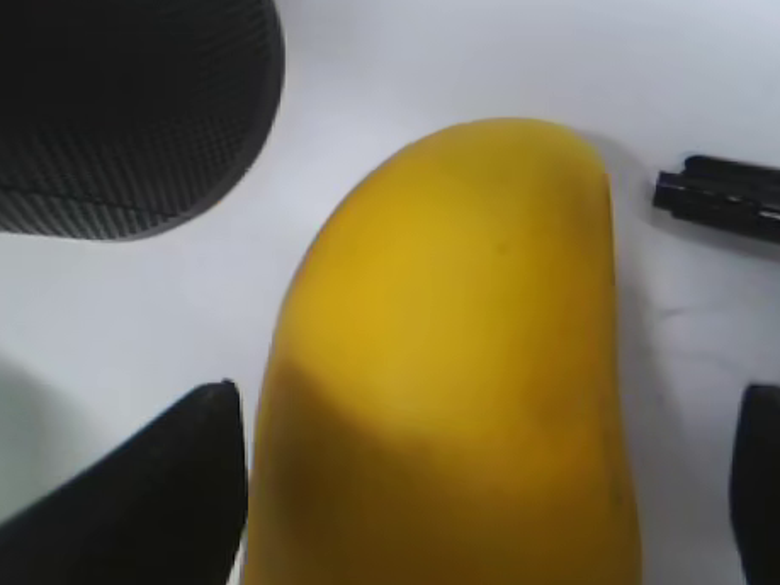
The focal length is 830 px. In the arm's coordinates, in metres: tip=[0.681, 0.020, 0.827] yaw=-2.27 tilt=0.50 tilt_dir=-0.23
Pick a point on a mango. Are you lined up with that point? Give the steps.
Mango: at (449, 407)
Spot straight below the gripper: (484, 468)
Offset right in the image: about 0.000 m
Offset up in the image: about 0.012 m
Image right, in the arm's axes = (cos(yaw), sin(yaw)) = (cos(-2.27), sin(-2.27)) = (-0.644, -0.765)
Image up, in the arm's axes = (-sin(yaw), cos(yaw)) = (0.765, -0.644)
Move = offset right * image right + offset up * image up = 0.000 * (-0.644, -0.765) + 0.012 * (0.765, -0.644) = (0.009, -0.008) m
New position = tip + move = (0.681, 0.020) + (0.009, -0.008) = (0.690, 0.012) m
Length of the move = sqrt(0.009^2 + (-0.008)^2) = 0.012 m
Lined up (within 0.02 m)? 0.012 < 0.02, so yes
